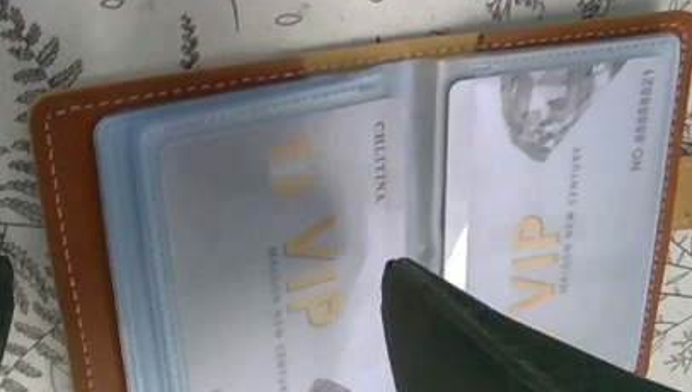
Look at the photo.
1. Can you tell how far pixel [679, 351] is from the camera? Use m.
around 0.249 m
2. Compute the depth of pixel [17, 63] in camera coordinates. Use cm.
around 13.0 cm
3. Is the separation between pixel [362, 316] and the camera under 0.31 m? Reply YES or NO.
YES
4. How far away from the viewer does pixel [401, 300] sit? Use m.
around 0.142 m
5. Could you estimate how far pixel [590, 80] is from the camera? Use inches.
around 7.0 in
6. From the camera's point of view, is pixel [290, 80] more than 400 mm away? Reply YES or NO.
NO
